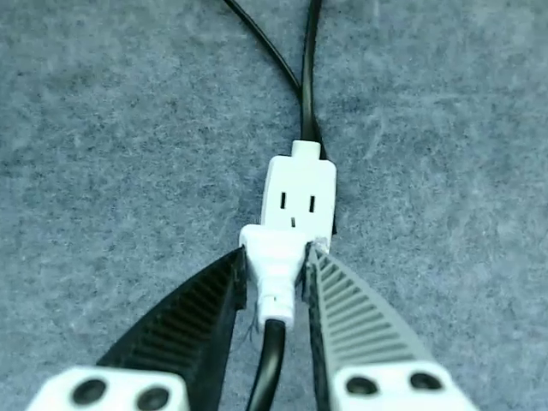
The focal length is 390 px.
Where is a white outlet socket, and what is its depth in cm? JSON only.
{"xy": [298, 194], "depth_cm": 14.5}
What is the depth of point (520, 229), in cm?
18.3
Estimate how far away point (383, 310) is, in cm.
9.8
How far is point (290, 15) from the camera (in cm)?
17.0
